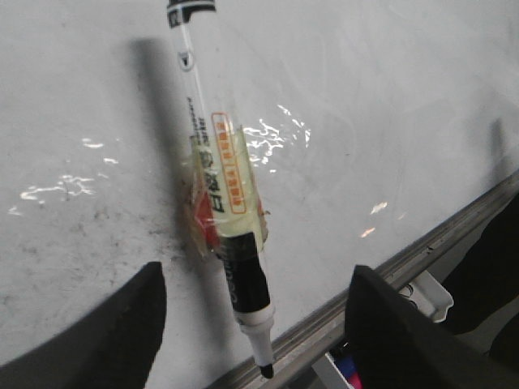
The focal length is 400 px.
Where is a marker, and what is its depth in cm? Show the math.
Location: (228, 212)
Opposite edges: (194, 194), (254, 182)
Size in pixels = sqrt((254 - 194)**2 + (194 - 182)**2) = 61 px
Real size ~ 2.1 cm
Distance = focal length * real size / size in pixels = 400 * 2.1 / 61 = 13.8 cm
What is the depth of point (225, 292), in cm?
16.3
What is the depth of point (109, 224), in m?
0.130
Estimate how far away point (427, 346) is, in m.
0.075
